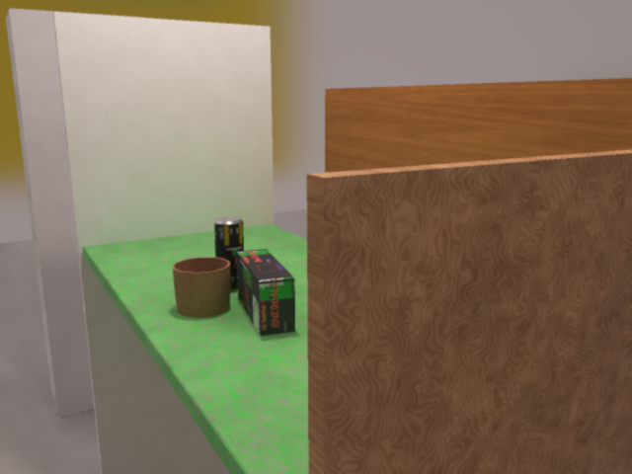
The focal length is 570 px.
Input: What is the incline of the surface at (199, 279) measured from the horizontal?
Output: around 89°
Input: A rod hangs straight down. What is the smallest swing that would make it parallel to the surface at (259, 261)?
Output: around 90°
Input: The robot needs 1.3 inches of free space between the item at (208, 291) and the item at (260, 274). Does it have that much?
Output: no
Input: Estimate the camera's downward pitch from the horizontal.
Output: around 14°
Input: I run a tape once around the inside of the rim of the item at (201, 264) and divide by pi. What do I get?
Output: around 3.5 inches
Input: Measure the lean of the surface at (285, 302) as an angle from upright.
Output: around 0°
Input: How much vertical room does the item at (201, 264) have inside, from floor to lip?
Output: around 2.8 inches
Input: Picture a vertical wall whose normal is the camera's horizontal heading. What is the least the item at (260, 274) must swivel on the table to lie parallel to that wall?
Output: around 72°
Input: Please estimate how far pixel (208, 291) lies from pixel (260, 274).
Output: around 4.2 inches
